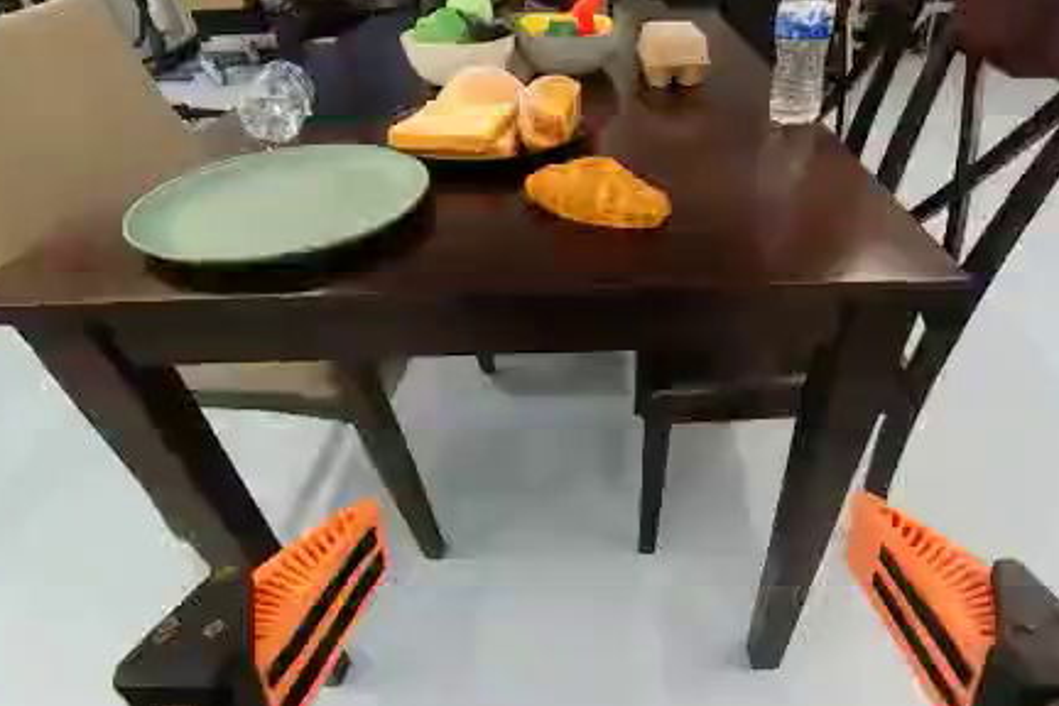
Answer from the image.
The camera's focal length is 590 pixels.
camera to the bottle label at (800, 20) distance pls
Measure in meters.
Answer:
roughly 0.659 m
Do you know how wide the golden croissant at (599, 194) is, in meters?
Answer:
roughly 0.065 m
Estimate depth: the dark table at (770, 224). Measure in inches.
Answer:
roughly 20.6 in
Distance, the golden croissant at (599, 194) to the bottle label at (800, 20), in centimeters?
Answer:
roughly 36.5 cm
